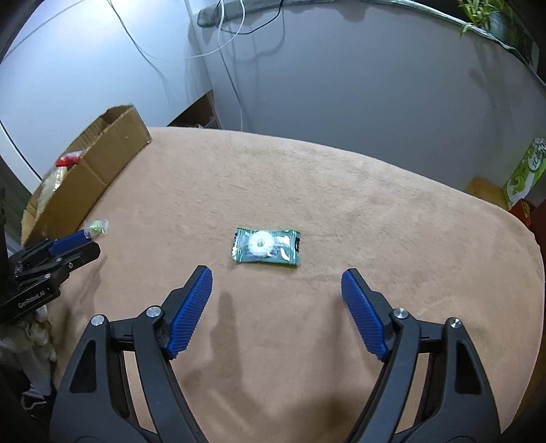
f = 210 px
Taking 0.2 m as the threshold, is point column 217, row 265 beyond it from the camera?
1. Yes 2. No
2

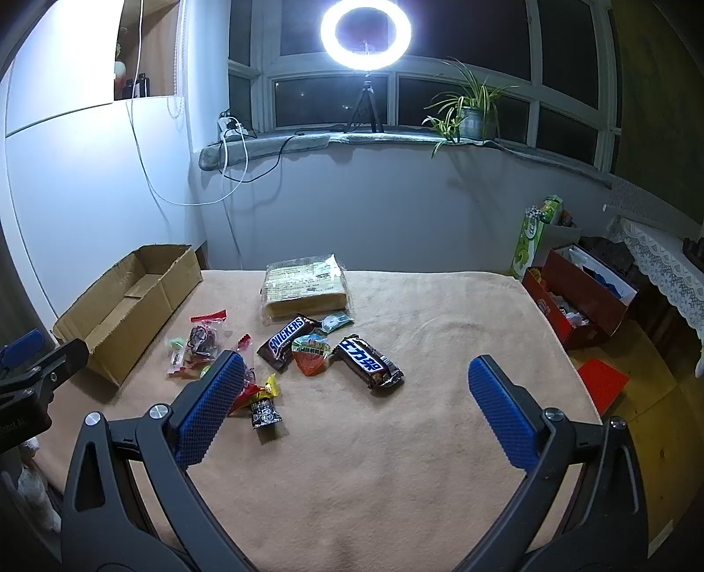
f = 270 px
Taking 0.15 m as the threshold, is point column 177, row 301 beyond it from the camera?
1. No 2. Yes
2

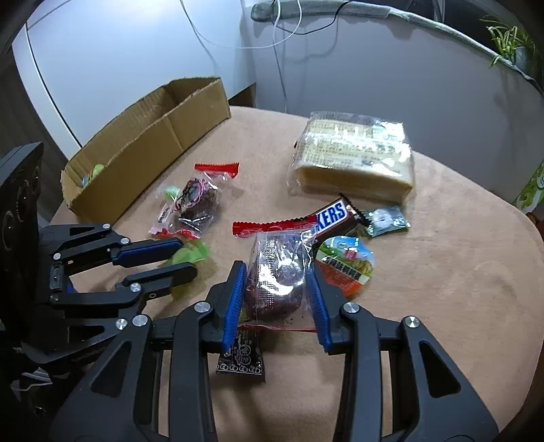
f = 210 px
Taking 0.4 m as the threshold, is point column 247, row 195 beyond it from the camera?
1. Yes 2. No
2

